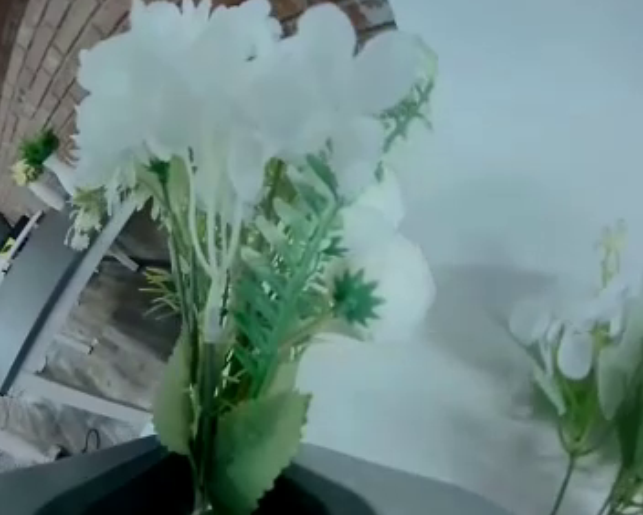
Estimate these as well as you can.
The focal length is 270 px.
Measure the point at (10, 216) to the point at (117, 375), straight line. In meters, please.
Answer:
2.683 m
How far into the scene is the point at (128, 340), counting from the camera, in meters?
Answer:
1.420 m
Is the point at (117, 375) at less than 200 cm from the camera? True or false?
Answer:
true
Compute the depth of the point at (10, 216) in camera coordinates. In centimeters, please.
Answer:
186.5 cm
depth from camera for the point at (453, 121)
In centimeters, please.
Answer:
29.9 cm
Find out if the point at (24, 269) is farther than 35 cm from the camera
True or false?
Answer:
true
